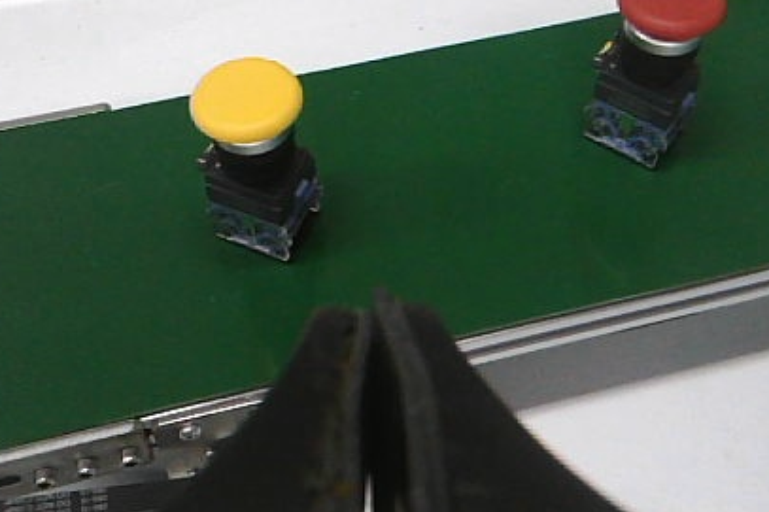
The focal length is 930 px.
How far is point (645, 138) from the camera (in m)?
0.374
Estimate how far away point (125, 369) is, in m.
0.332
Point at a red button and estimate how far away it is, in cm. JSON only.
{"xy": [669, 2], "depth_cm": 33.7}
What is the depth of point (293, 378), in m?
0.092
